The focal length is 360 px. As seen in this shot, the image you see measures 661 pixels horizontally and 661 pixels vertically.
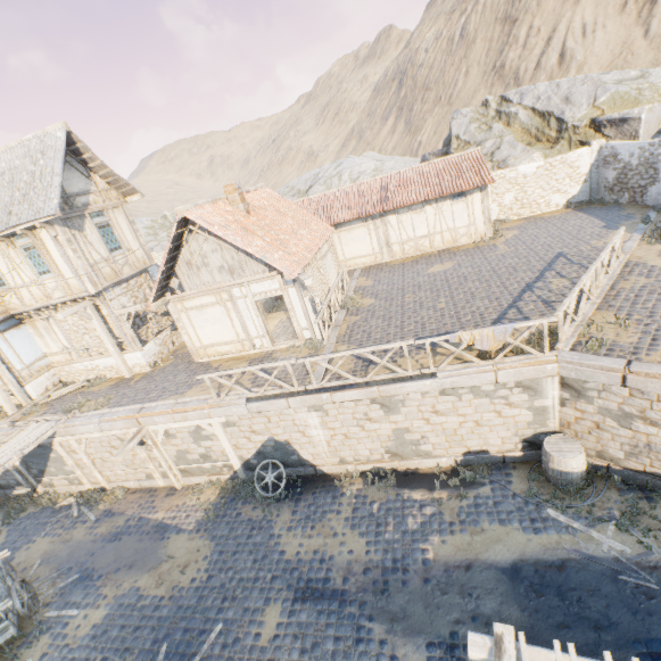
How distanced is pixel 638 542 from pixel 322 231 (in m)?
15.4

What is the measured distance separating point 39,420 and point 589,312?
791 inches

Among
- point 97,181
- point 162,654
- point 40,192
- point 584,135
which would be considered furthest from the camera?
point 584,135

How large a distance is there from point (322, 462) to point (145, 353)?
975 centimetres

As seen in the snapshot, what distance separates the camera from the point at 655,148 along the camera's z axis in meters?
16.6

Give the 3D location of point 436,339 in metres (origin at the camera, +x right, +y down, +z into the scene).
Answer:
(2.83, 0.24, 9.66)

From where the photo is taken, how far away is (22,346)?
16733 mm

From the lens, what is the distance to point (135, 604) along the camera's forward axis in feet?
33.5

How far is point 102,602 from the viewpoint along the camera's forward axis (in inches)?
416

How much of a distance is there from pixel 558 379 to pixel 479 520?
4249mm

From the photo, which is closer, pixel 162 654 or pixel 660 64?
pixel 162 654

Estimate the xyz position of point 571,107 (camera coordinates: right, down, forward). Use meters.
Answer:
(14.92, -13.78, 22.27)

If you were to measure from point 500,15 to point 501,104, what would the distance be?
35.0m

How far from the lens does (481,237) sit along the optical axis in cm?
2002

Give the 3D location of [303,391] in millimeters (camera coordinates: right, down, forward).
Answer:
(-840, 1914, 11374)

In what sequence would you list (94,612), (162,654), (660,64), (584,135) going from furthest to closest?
(660,64) > (584,135) > (94,612) > (162,654)

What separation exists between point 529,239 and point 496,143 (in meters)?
10.5

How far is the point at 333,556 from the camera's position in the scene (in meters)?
9.77

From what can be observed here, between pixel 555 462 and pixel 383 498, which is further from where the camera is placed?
pixel 383 498

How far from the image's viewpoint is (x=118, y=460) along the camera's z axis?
11.7 metres

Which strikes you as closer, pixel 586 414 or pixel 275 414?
pixel 586 414

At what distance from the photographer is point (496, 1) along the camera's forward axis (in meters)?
50.2

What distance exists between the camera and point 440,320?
42.9ft
